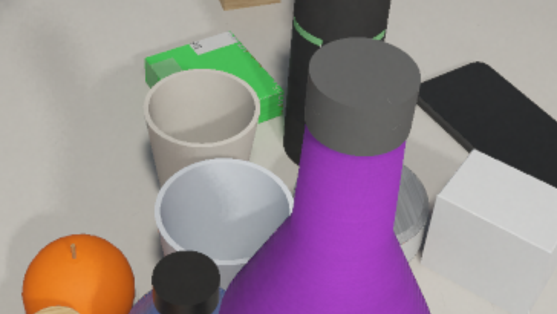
Work out whether the spot at (242, 71) or the box located at (499, 232) is the more distant one.
The spot at (242, 71)

Depth of the spot at (554, 302) from the viewer? (Unit: m)
0.571 m

At what distance from the camera does the phone located at (517, 134) appear? (Unit: m)
0.664 m

